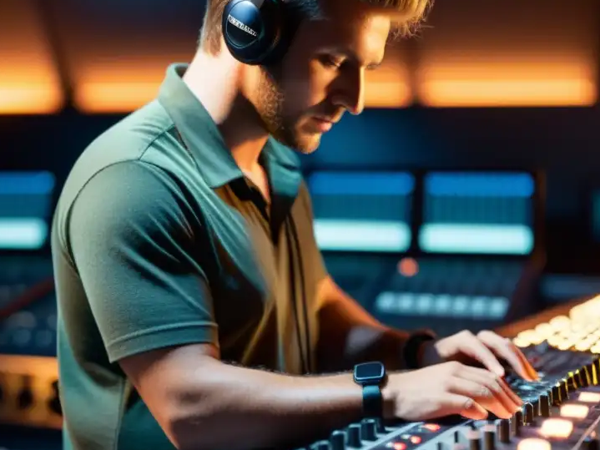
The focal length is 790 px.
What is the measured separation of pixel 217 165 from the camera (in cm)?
105

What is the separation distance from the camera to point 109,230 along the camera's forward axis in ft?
2.87

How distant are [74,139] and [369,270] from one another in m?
1.35

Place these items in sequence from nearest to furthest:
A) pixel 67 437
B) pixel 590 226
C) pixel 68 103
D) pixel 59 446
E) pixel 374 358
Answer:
1. pixel 67 437
2. pixel 374 358
3. pixel 59 446
4. pixel 590 226
5. pixel 68 103

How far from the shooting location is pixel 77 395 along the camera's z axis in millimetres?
1040

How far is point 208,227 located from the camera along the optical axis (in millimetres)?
1000

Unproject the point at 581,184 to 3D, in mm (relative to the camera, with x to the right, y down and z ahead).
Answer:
(862, -125, 2371)

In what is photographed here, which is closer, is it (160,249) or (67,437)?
(160,249)

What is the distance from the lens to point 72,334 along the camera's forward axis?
1.02 meters

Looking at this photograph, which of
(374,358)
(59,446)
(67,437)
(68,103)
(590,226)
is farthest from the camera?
(68,103)

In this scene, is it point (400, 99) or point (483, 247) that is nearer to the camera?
point (483, 247)

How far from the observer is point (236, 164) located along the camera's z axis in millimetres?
1085

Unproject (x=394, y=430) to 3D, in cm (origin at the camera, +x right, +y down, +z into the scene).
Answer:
(9, 20, 78)

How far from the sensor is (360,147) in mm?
2711

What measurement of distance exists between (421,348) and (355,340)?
17 centimetres

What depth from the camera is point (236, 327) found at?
1.05 meters

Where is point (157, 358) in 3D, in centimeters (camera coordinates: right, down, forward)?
(-15, 14, 86)

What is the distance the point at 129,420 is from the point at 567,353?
0.58 meters

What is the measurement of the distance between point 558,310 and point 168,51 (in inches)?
74.6

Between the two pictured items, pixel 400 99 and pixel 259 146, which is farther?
pixel 400 99

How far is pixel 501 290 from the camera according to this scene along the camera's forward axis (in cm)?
204

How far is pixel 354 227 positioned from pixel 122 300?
60.1 inches

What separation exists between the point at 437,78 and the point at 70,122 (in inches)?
54.0
